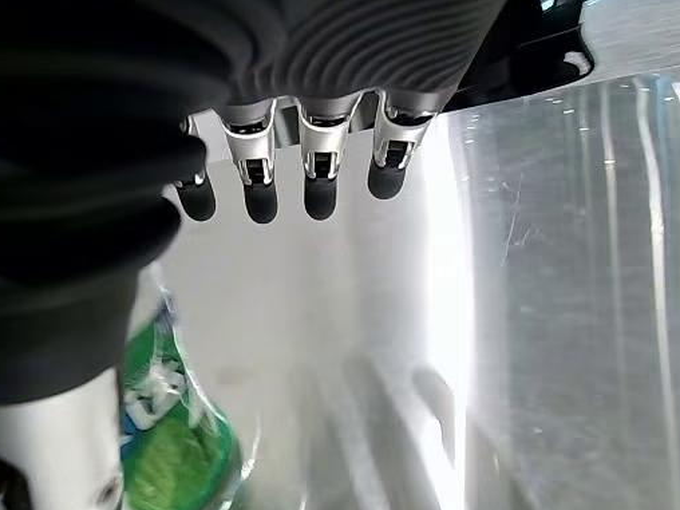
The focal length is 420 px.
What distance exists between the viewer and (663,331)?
6.94 inches

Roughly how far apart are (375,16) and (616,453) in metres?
0.149

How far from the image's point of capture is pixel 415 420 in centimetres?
16.3

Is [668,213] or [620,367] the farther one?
[668,213]

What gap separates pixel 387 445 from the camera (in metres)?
0.157

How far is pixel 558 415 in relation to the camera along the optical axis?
0.511 ft

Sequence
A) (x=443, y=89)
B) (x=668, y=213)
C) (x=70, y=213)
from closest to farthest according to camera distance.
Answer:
1. (x=70, y=213)
2. (x=443, y=89)
3. (x=668, y=213)

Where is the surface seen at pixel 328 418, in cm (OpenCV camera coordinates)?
(-0.5, 6.7, 17.1)

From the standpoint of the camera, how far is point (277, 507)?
0.145 meters

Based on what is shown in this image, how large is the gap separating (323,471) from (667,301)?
0.502 ft

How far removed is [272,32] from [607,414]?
16.0 centimetres

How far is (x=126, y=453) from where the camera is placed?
15.0cm

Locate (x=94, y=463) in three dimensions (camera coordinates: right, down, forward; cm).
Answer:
(-3.7, 3.1, 5.8)

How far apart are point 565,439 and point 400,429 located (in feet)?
0.174

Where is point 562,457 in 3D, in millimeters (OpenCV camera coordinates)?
(71, 65, 144)

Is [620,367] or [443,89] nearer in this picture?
[443,89]

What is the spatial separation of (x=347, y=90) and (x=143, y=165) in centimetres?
5.0

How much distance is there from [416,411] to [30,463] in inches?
5.48

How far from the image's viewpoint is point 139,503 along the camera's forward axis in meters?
0.136

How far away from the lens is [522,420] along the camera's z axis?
15.6 centimetres

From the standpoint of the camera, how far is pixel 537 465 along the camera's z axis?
5.61 inches

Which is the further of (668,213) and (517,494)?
(668,213)

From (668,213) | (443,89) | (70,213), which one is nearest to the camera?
(70,213)
